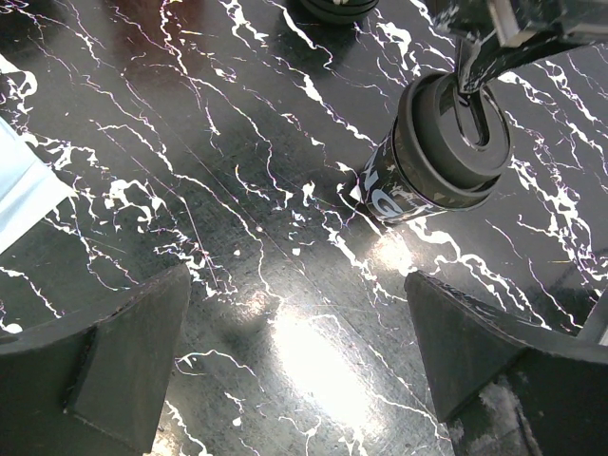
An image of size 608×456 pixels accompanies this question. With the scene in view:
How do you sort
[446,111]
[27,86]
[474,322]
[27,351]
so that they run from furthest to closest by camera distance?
1. [27,86]
2. [446,111]
3. [474,322]
4. [27,351]

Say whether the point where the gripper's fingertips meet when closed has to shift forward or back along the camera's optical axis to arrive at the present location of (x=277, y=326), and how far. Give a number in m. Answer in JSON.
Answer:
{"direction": "forward", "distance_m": 0.145}

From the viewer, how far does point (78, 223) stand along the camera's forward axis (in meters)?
0.272

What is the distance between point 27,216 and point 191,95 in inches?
6.13

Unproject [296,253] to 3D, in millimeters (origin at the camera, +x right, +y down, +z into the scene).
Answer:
(-7, 18, 311)

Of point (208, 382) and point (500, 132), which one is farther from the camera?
point (208, 382)

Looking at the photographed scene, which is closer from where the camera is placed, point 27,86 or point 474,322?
point 474,322

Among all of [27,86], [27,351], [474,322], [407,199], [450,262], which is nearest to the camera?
[27,351]

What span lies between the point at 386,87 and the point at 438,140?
0.177 meters

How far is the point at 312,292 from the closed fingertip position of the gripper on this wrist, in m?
0.161

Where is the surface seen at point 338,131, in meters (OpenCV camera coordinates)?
(0.031, -0.093, 0.346)

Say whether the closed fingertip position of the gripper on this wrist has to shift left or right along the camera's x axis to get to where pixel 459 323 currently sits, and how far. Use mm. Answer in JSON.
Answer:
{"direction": "right", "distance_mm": 45}

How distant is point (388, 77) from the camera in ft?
1.231

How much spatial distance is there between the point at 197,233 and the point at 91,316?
0.207m

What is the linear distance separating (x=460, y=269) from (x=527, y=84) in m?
0.247

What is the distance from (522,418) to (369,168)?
9.66 inches

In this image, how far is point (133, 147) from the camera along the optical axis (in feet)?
0.967

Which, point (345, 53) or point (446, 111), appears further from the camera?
point (345, 53)

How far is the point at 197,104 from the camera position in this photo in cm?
31.6

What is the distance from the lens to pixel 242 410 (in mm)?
274

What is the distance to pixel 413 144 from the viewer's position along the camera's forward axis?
0.734 feet

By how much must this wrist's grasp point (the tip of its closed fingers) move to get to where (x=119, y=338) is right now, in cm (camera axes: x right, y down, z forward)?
(-4.4, 0.7, -5.9)

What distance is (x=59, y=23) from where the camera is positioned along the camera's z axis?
301 mm

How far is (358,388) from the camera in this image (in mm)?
300

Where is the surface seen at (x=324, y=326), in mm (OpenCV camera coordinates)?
(16, 78, 303)

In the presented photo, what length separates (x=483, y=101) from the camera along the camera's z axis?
0.238 m
